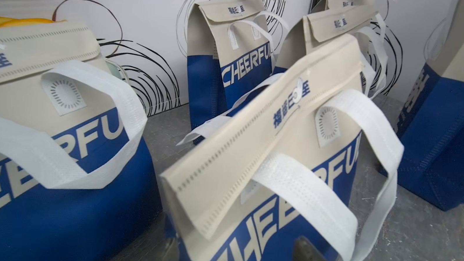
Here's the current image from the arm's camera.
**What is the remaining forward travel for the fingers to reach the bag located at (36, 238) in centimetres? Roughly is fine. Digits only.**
5

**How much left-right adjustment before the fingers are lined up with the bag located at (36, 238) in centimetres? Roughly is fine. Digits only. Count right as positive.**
-17

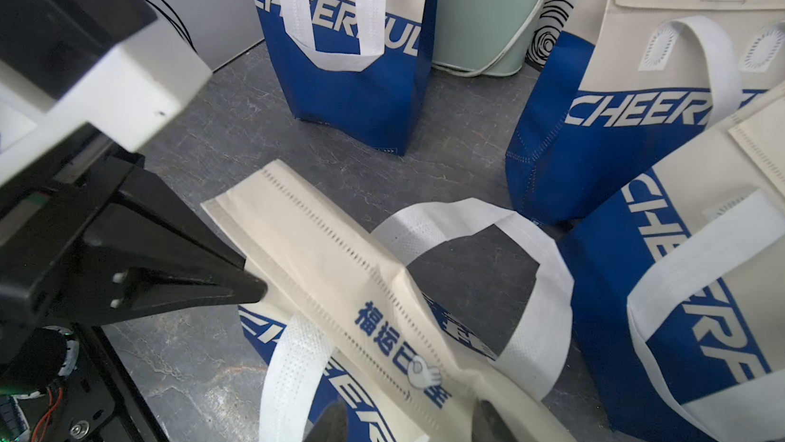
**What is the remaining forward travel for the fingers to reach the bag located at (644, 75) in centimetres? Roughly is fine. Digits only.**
23

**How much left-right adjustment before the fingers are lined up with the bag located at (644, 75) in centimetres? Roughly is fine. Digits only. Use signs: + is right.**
+19

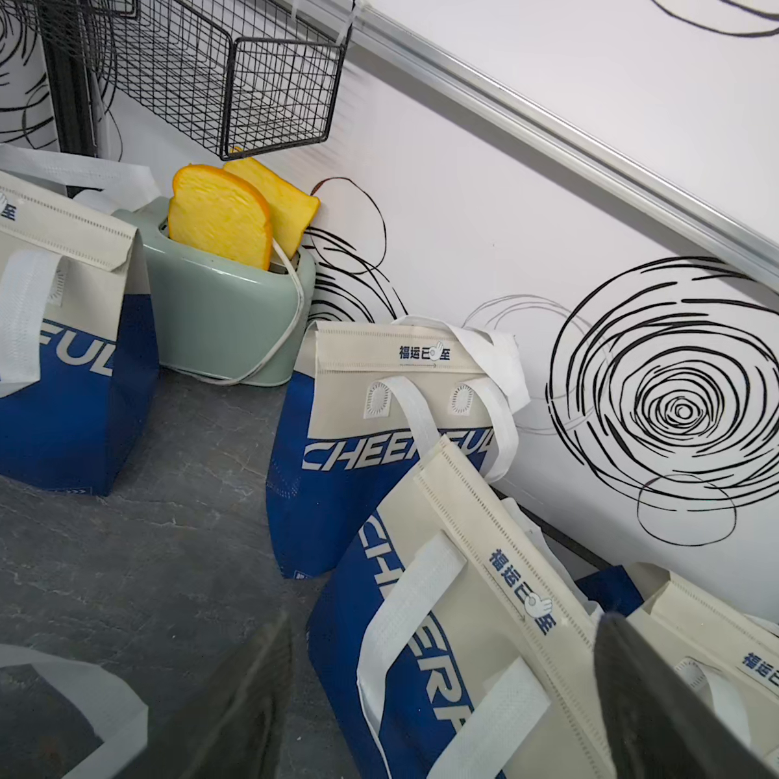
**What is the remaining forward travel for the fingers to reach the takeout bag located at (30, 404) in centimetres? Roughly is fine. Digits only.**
24

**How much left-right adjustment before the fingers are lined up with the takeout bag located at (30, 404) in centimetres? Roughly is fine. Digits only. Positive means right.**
-34

